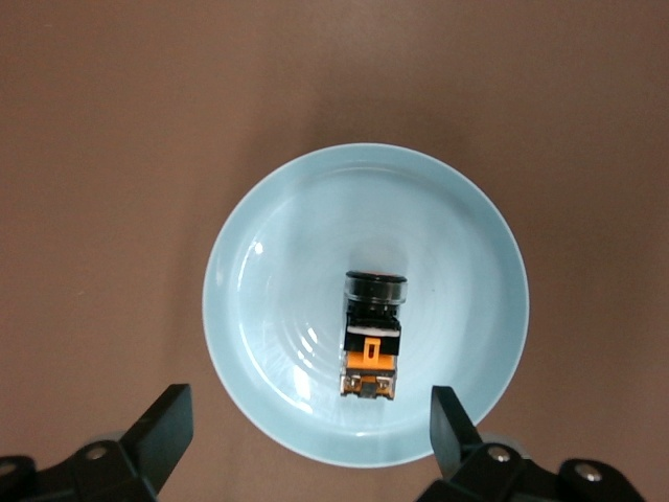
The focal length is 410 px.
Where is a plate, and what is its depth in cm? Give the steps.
Location: (272, 303)
Opposite edges: (227, 393), (501, 216)
Size in the image = √((501 - 227)² + (393 - 216)²) = 326 px
Actual size ≈ 18.5 cm
Depth = focal length × actual size / size in the image = 410 × 18.5 / 326 = 23.3 cm
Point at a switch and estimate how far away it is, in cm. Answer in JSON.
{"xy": [374, 335], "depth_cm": 21.4}
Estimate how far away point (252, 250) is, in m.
0.242
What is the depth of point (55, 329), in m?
0.253
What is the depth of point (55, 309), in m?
0.253
